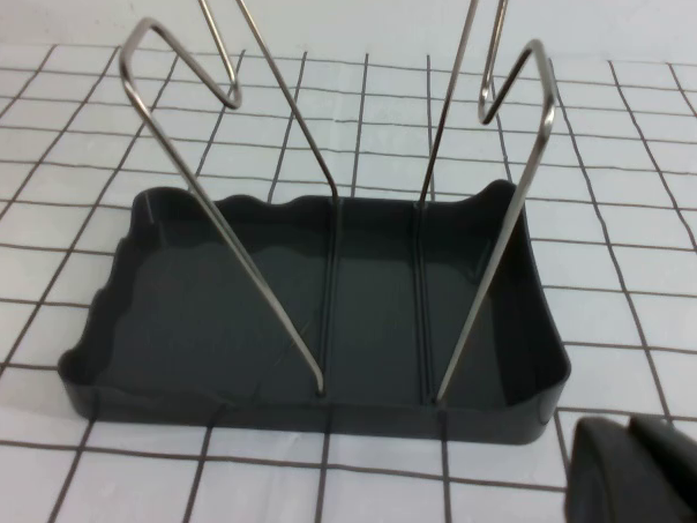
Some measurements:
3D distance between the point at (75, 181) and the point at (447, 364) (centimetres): 25.3
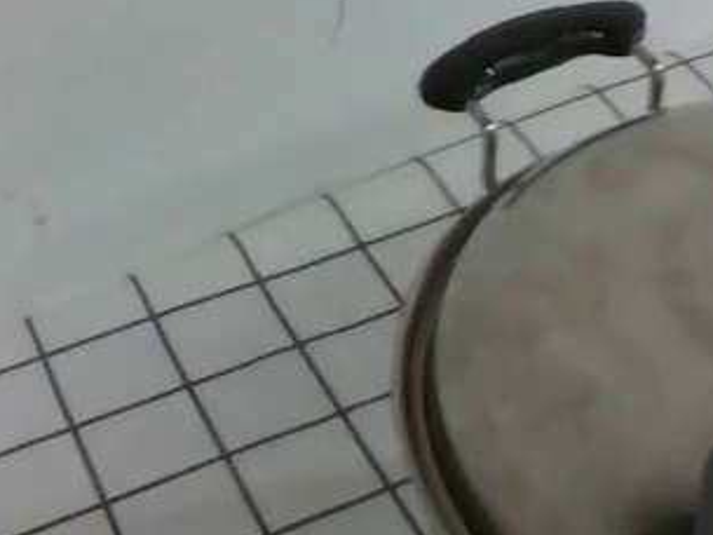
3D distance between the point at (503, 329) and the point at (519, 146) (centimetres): 31.3
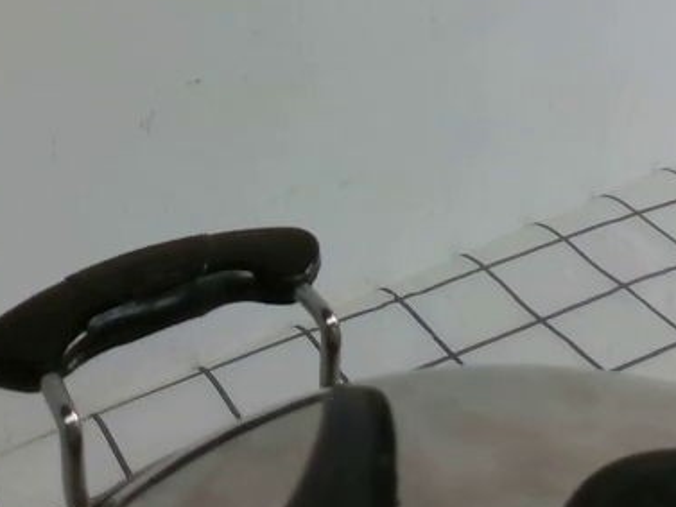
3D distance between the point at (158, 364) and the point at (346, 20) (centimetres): 17.4
